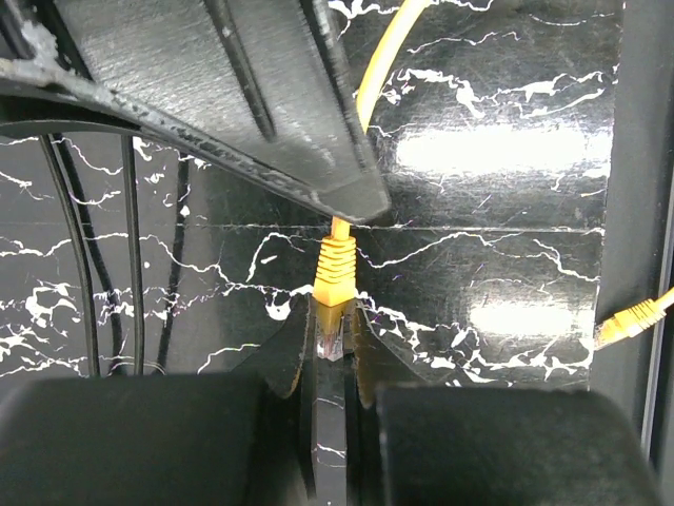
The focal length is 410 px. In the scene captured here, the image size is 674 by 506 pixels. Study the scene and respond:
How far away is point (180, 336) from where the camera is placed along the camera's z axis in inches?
11.38

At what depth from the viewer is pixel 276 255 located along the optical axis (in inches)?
10.52

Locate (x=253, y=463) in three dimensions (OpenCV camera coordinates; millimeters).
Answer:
(-12, 28, 55)

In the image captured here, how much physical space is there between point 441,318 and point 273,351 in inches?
7.15

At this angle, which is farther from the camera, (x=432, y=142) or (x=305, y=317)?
(x=432, y=142)

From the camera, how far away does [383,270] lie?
257mm

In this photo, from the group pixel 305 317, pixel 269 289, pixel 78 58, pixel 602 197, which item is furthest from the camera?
pixel 269 289

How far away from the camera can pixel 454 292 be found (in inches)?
9.94

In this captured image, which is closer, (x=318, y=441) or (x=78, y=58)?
(x=78, y=58)

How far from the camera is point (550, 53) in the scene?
22.2 centimetres

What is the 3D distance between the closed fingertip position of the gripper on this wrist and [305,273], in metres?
0.119

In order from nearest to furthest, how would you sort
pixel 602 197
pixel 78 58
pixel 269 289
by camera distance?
pixel 78 58
pixel 602 197
pixel 269 289

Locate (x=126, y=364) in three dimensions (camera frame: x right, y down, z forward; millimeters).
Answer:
(-156, 79, 301)

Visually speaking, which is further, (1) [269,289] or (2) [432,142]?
(1) [269,289]

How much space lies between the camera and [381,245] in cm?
25.5

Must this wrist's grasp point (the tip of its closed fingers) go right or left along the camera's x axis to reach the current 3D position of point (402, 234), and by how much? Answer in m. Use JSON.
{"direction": "right", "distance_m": 0.041}

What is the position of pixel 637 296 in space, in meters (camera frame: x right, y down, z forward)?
(0.175, 0.023, 0.238)

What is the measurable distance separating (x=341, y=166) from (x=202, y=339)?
0.219m

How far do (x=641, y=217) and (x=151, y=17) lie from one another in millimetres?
256

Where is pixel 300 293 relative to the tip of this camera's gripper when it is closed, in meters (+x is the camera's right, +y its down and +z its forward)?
(-0.023, 0.005, 0.120)

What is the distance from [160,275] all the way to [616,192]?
0.950 feet

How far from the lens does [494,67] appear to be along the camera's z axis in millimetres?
228

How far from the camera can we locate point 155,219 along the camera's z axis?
0.909 feet

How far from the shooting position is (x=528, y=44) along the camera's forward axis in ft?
0.731

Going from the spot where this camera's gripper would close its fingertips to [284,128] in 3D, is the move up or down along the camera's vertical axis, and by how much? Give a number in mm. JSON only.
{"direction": "up", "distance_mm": 52}

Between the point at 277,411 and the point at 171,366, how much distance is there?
262mm

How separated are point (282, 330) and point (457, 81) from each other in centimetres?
18.9
